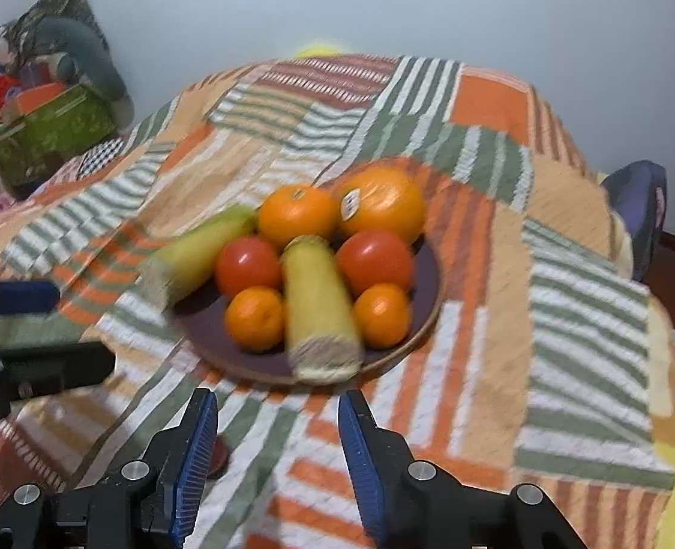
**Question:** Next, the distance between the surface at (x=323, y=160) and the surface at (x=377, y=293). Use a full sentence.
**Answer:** From the surface at (x=323, y=160) to the surface at (x=377, y=293) it is 0.247 m.

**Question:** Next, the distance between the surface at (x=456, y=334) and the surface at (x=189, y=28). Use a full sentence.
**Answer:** From the surface at (x=456, y=334) to the surface at (x=189, y=28) it is 1.440 m.

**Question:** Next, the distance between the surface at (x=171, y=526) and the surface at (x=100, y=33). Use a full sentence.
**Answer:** From the surface at (x=171, y=526) to the surface at (x=100, y=33) it is 1.755 m.

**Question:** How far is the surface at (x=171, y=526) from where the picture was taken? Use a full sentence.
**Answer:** From the lens, the surface at (x=171, y=526) is about 0.054 m away.

